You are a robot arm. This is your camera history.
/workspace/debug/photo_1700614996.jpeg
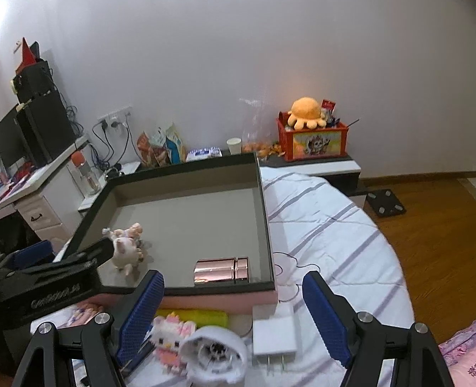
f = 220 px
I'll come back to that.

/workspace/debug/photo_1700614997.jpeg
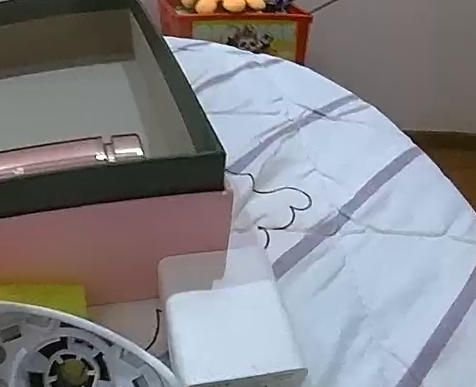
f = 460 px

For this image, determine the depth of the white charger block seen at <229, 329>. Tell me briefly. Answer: It's about 13.4 centimeters away.
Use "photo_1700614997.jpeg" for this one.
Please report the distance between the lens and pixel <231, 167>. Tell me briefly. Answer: Its depth is about 22.9 centimeters.
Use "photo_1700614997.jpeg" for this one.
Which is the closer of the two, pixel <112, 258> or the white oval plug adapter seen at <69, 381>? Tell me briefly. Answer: The white oval plug adapter seen at <69, 381>.
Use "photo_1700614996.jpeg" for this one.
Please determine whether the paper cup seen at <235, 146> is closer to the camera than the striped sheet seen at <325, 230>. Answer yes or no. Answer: no
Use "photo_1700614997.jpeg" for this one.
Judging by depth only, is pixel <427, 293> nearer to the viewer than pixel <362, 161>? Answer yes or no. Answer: yes
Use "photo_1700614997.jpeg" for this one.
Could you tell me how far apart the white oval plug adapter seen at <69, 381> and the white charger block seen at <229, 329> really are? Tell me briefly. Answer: ~5.1 centimeters
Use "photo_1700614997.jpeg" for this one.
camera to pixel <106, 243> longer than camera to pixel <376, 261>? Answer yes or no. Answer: no
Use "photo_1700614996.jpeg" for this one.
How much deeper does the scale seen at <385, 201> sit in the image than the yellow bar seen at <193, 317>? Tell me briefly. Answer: 108.6 centimeters behind.
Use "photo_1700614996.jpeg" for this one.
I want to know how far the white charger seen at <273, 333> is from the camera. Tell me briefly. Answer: Somewhere near 16.3 centimeters.
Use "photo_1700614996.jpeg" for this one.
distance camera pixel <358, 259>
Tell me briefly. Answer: Its depth is about 22.6 centimeters.
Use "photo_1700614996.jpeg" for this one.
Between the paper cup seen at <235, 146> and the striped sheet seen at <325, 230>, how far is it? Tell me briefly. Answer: 90.1 centimeters or so.
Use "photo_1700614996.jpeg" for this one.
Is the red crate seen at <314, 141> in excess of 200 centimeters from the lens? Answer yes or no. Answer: no
